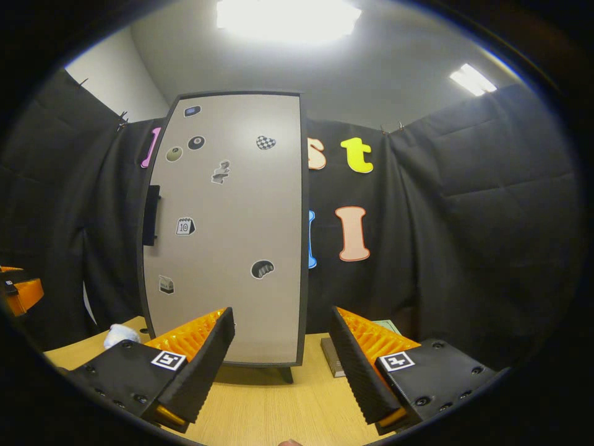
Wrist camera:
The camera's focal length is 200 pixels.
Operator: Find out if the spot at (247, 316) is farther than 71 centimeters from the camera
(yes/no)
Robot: no
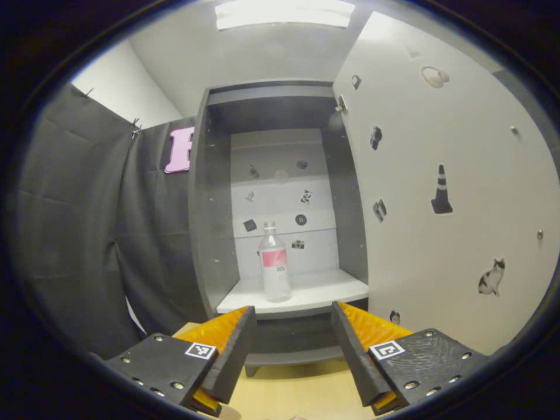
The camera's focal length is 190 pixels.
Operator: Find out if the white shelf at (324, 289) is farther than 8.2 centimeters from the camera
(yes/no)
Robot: yes
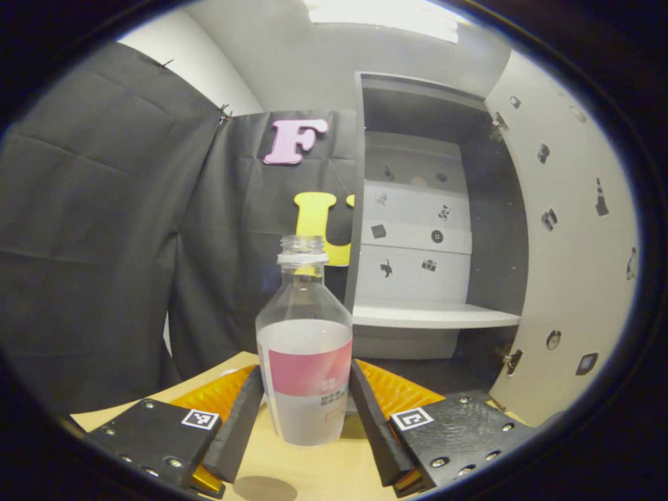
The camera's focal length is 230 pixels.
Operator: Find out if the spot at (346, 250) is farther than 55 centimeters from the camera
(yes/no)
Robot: no
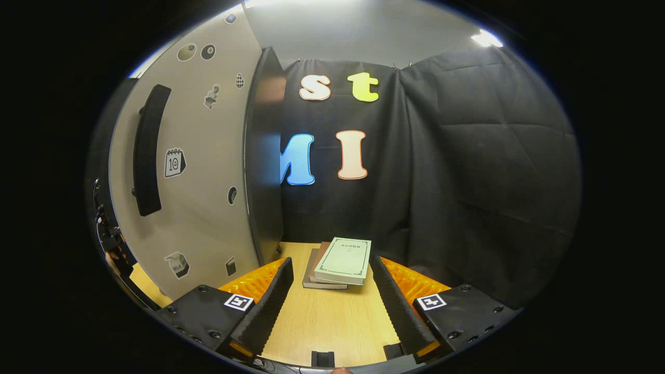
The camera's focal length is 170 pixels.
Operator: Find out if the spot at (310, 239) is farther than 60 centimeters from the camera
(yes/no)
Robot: yes
